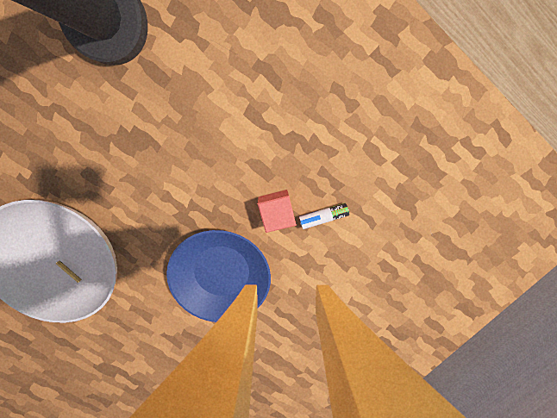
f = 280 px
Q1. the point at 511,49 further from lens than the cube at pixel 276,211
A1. yep

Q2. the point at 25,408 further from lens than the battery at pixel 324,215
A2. yep

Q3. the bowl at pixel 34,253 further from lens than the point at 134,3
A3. yep

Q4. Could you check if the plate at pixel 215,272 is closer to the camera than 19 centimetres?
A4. nope

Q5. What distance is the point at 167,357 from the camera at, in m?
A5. 0.450

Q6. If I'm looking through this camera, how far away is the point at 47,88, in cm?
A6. 33.8

